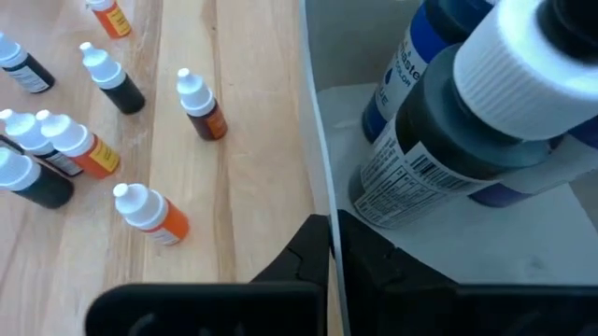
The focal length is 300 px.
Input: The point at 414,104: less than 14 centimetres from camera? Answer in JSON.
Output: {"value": true}
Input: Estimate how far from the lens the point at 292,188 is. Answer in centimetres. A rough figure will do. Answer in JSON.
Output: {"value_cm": 17}
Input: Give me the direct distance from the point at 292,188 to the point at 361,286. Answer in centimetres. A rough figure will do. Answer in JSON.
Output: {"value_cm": 10}
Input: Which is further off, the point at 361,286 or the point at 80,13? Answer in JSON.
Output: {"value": "point at 80,13"}
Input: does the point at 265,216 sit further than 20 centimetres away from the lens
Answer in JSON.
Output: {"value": false}
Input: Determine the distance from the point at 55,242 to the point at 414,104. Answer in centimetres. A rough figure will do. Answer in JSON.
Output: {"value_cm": 19}
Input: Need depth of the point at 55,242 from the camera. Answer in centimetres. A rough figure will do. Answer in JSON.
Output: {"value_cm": 16}
